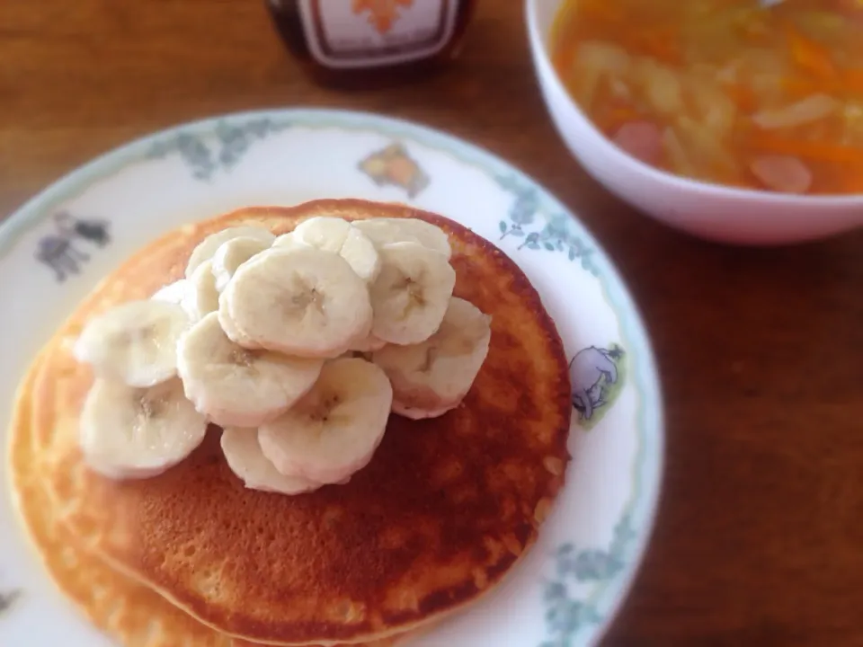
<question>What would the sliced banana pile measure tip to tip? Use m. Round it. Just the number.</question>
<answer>0.10</answer>
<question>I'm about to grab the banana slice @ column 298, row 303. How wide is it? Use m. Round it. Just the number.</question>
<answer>0.03</answer>
